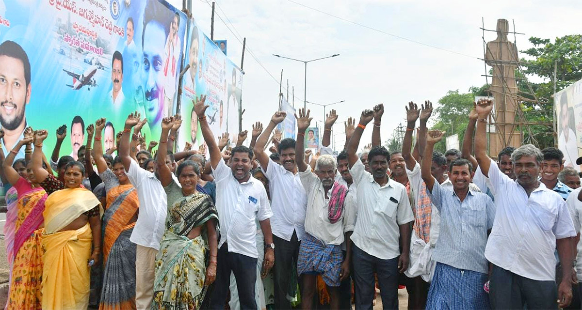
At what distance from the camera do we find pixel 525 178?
3.57 m

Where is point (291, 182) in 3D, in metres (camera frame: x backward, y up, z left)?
(-5.15, -0.31, -0.01)

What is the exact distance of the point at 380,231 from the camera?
4469mm

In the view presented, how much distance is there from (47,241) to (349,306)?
10.4 ft

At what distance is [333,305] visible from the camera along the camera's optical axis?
4840mm

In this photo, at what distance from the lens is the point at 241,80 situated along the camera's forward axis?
18.2 meters

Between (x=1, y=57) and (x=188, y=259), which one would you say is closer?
(x=188, y=259)

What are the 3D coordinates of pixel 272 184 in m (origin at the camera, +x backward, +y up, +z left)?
(-5.18, -0.33, 0.20)

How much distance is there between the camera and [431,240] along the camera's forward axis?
444 cm

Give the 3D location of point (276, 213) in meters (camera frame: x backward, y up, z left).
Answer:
(-5.08, -0.64, 0.16)

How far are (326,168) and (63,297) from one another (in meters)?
2.83

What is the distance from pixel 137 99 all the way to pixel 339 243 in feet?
21.2

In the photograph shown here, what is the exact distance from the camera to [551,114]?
23.1 m

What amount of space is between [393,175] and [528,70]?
74.9ft

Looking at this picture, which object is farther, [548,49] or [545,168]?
[548,49]

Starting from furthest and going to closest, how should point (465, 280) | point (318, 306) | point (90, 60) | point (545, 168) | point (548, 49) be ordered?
point (548, 49)
point (90, 60)
point (318, 306)
point (545, 168)
point (465, 280)

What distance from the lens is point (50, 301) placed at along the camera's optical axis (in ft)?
14.3

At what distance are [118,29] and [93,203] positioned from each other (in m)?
5.22

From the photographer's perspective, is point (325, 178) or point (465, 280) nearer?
point (465, 280)

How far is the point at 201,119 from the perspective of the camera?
4.52 meters

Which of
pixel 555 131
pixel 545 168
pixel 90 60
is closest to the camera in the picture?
pixel 545 168

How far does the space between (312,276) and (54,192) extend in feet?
9.20

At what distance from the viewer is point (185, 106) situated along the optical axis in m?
12.5
